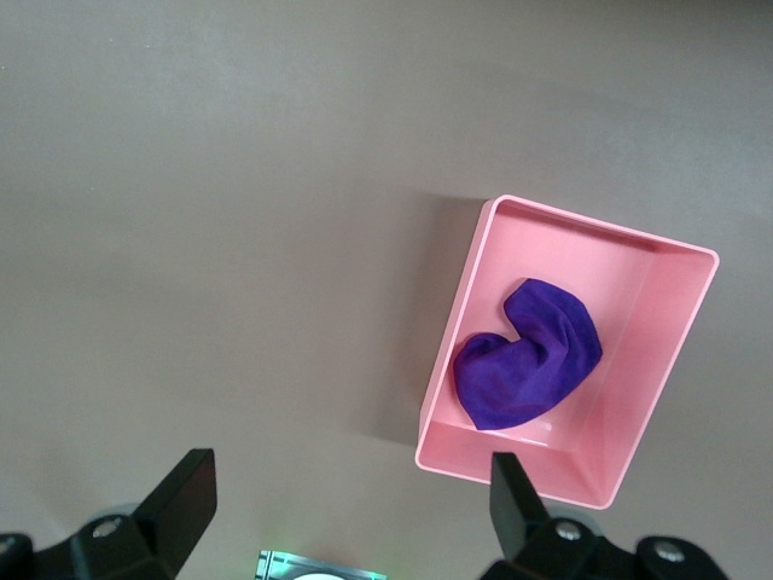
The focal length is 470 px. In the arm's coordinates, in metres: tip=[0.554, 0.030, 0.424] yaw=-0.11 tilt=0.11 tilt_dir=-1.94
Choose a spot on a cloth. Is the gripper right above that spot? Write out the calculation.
Cloth: pixel (530, 358)
Spot straight below the gripper: (387, 262)
Error right in the image ≈ 0.170 m
Error up in the image ≈ -0.106 m
Image right, in the arm's axes = (cos(yaw), sin(yaw)) = (cos(-0.11), sin(-0.11)) = (0.994, -0.110)
Image up, in the arm's axes = (-sin(yaw), cos(yaw)) = (0.110, 0.994)
Move = error right * image right + error up * image up = 0.170 * (0.994, -0.110) + (-0.106) * (0.110, 0.994) = (0.157, -0.124) m
Goal = tip + move = (0.554, 0.030) + (0.157, -0.124) = (0.711, -0.094) m
Distance to move = sqrt(0.157^2 + (-0.124)^2) = 0.200 m
Lined up (within 0.02 m)? 0.200 >= 0.02, so no
